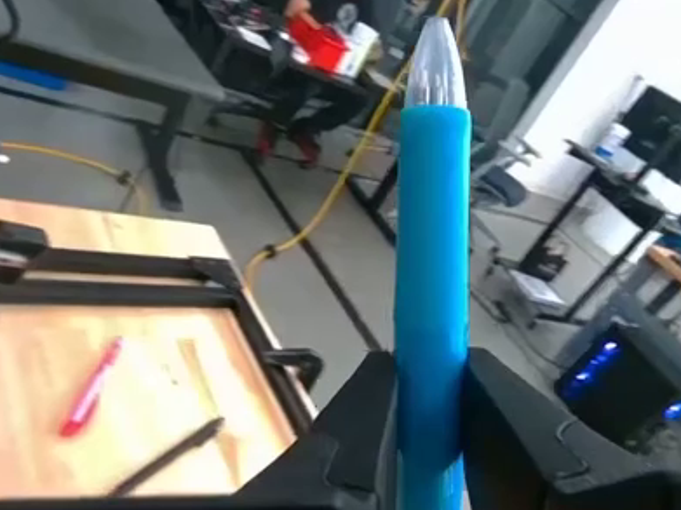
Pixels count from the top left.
I want the depth gap: how far behind the blue pen at (x=432, y=260) is the spot at pixel (x=126, y=86)? I need it in centimetres.
Answer:
78.3
Verify: the spot at pixel (x=431, y=326) has smaller depth from the camera than the spot at pixel (x=283, y=389).
Answer:
Yes
Guess how far the spot at pixel (x=256, y=465) is from the lens. I need it in centimetres.
Answer:
56.6
